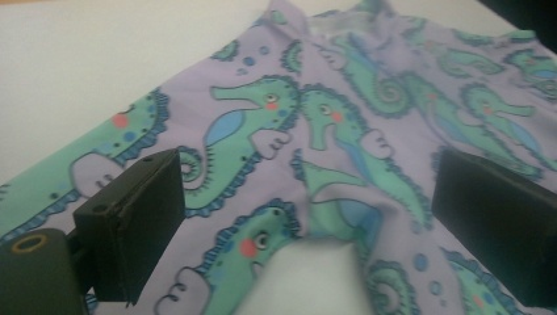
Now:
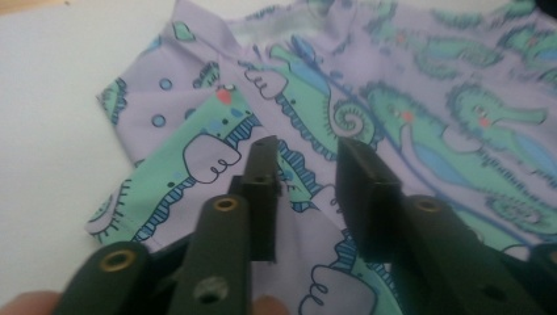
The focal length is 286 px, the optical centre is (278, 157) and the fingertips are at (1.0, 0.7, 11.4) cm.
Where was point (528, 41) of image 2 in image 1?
[527, 61]
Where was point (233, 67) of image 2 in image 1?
[310, 46]
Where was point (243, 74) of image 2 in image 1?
[317, 51]
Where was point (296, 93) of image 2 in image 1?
[353, 70]
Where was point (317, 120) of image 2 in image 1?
[367, 88]
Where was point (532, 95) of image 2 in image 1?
[524, 97]
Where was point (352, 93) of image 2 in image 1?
[392, 76]
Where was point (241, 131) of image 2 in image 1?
[317, 86]
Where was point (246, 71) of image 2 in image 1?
[319, 50]
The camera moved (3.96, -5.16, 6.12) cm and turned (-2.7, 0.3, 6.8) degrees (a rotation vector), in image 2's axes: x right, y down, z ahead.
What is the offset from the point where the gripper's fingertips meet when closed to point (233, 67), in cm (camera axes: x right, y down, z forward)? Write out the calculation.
Same point in image 1: (310, 46)
Lens distortion: small
Corrected for the turn = (310, 46) rotated by (2.7, -0.3, -6.8) degrees = (295, 27)
Shift in x = 295 − 233 = 62 px
Pixels from centre = 295 − 278 = 17 px
Depth = (focal length × move right − pixels from centre × move ahead) / shift = (286 × 3.96 − 17 × 6.12) / 62 = (1132.56 − 104.04) / 62 = 1028.52 / 62 = 16.6 cm
Right of the camera = (x − centre x) × depth / focal length = (233 − 278) × 16.6 / 286 = -2.6 cm
Down from the camera = (y − centre y) × depth / focal length = (67 − 157) × 16.6 / 286 = -5.2 cm
From the fingertips = (right, down, depth) − fingertips = (-2.6, -5.2, 16.6) − (1.0, 0.7, 11.4) = (-3.6, -5.9, 5.2) cm
Between the fingers? no
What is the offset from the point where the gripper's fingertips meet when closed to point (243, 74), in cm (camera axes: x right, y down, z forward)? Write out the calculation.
Same point in image 1: (317, 51)
Lens distortion: small
Corrected for the turn = (317, 51) rotated by (2.7, -0.3, -6.8) degrees = (302, 32)
Shift in x = 302 − 243 = 59 px
Pixels from centre = 302 − 278 = 24 px
Depth = (focal length × move right − pixels from centre × move ahead) / shift = (286 × 3.96 − 24 × 6.12) / 59 = (1132.56 − 146.88) / 59 = 985.68 / 59 = 16.7 cm
Right of the camera = (x − centre x) × depth / focal length = (243 − 278) × 16.7 / 286 = -2.0 cm
Down from the camera = (y − centre y) × depth / focal length = (74 − 157) × 16.7 / 286 = -4.8 cm
From the fingertips = (right, down, depth) − fingertips = (-2.0, -4.8, 16.7) − (1.0, 0.7, 11.4) = (-3.0, -5.5, 5.3) cm
Between the fingers? no
